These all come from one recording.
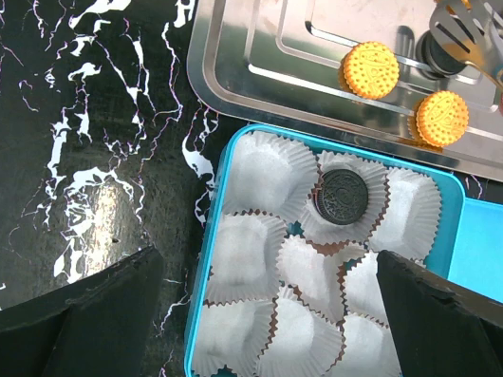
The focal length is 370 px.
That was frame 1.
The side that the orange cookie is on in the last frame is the right.
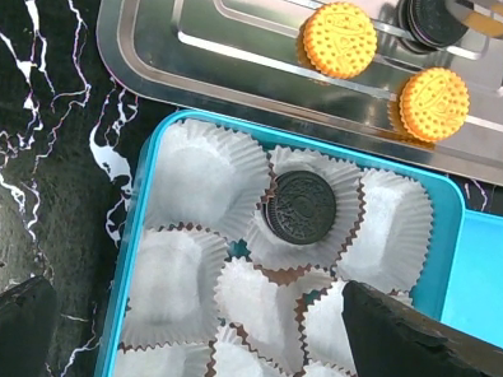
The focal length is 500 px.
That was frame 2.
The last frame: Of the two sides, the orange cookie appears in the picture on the right.
